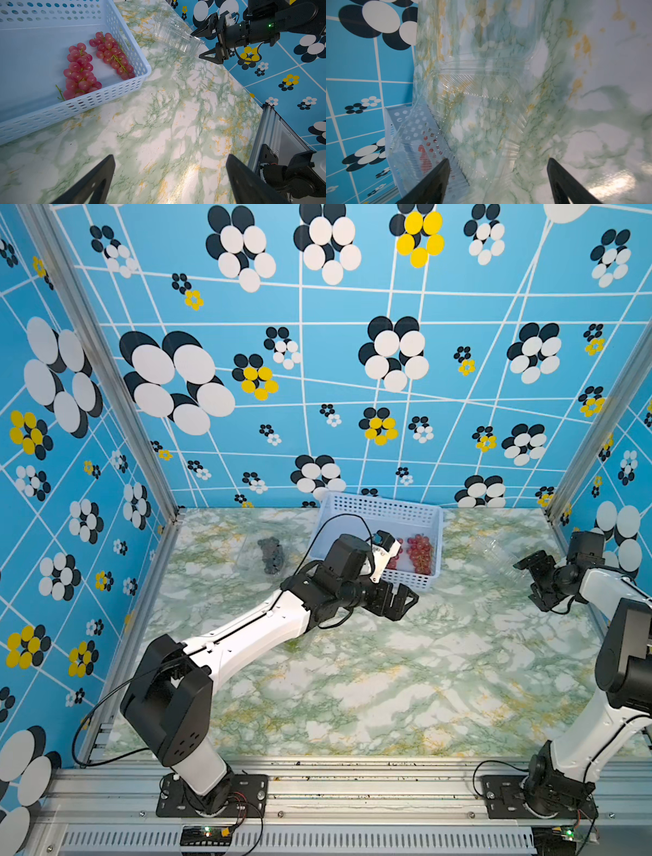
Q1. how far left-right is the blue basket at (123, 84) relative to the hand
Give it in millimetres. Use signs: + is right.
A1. -90

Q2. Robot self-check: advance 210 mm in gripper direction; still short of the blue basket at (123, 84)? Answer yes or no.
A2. No.

